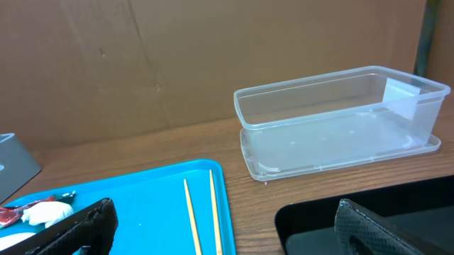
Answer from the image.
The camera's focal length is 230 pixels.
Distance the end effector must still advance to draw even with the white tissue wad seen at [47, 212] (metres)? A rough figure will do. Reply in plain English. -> Depth-wise, along the approach, the white tissue wad seen at [47, 212] lies in front of the fingers by 0.19 metres.
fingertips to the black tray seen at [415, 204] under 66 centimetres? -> yes
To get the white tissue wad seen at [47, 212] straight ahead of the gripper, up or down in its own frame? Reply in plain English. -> In gripper coordinates, pointing straight at the white tissue wad seen at [47, 212] requires the gripper to move down.
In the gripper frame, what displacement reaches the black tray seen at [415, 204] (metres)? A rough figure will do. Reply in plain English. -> In the end effector's own frame, reaching the black tray seen at [415, 204] takes a move of 0.23 metres right, 0.13 metres down and 0.14 metres forward.
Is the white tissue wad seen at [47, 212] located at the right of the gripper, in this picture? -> no
